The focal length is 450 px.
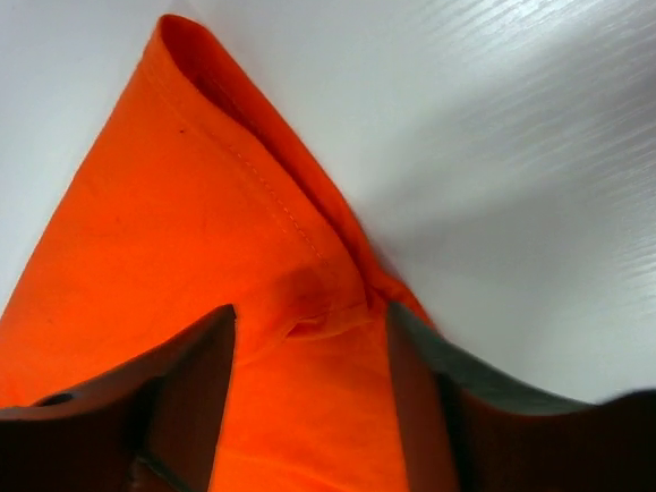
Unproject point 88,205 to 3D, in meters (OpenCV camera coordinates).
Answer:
(-0.126, -0.021, 0.234)

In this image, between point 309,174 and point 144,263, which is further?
point 144,263

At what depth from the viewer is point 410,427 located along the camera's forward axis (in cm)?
10.9

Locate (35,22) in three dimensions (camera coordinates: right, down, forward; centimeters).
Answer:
(-13.6, -10.4, 20.8)

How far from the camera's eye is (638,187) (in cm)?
13.1

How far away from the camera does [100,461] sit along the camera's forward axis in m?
0.060

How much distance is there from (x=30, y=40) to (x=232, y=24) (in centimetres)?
11.9

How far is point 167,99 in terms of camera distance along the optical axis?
0.185 meters

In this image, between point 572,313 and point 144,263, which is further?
point 144,263

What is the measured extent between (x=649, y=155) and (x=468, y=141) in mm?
51

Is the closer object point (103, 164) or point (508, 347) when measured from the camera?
point (508, 347)

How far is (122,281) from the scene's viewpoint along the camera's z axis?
243 mm

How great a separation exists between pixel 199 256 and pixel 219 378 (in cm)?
9.9

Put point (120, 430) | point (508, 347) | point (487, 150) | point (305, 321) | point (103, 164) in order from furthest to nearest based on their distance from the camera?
point (103, 164)
point (305, 321)
point (508, 347)
point (487, 150)
point (120, 430)

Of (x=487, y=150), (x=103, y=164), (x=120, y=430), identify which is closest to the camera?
(x=120, y=430)

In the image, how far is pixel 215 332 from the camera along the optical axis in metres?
0.121

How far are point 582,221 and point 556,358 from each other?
0.053 metres

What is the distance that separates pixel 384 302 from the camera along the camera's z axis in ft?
0.597

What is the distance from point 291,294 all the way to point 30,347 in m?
0.247

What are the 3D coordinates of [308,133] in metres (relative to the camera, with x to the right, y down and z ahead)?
(-0.007, -0.043, 0.170)

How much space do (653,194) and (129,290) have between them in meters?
0.236

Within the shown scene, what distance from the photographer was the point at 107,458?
0.202 ft

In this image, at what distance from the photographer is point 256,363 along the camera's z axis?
0.228 meters
